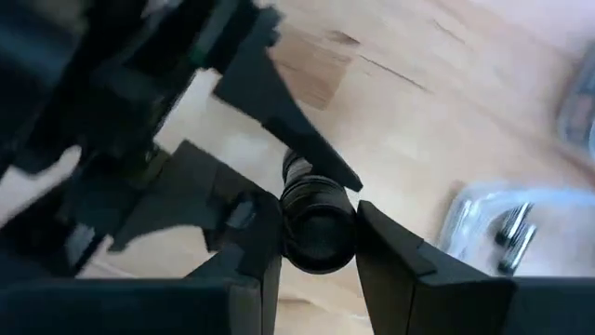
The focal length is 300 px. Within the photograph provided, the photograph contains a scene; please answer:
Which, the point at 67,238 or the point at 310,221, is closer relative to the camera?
the point at 310,221

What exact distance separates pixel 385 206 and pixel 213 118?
0.426 ft

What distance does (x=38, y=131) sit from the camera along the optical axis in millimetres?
89

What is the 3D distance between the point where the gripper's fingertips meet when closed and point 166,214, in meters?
0.068

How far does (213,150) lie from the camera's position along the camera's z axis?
208 mm

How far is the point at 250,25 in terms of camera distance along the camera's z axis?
0.101 m

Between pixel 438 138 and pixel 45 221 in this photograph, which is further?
pixel 438 138

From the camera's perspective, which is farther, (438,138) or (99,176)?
(438,138)

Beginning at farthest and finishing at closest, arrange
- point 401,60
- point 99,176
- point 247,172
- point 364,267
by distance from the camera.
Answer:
point 247,172 > point 401,60 > point 99,176 > point 364,267

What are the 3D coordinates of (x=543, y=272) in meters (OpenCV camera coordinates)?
(0.166, 0.070, 0.202)

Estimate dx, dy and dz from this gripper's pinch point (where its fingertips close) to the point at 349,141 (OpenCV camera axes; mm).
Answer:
(22, -35, 86)

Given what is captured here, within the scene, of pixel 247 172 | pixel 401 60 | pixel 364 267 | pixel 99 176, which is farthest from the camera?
pixel 247 172

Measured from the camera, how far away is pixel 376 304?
0.079 m

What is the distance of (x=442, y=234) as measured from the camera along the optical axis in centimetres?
20.3

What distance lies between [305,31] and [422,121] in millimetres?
90

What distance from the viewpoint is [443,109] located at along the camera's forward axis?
0.182m

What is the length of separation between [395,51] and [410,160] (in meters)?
0.067

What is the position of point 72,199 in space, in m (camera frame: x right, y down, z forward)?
(-0.084, 0.012, 0.112)

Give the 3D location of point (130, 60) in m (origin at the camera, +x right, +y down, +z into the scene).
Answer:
(-0.054, -0.035, 0.097)

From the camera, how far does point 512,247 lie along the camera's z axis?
0.653 feet

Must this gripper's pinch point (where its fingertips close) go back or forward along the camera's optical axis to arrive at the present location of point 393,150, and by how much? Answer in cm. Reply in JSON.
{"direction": "forward", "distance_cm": 8.4}

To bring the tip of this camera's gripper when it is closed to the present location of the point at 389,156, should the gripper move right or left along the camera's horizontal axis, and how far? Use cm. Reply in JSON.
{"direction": "right", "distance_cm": 4.8}

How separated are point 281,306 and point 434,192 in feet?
0.475

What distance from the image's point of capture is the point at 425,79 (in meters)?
0.179

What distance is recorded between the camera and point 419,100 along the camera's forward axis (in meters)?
0.183

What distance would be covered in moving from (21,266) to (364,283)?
12.6 centimetres

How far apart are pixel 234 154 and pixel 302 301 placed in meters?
0.125
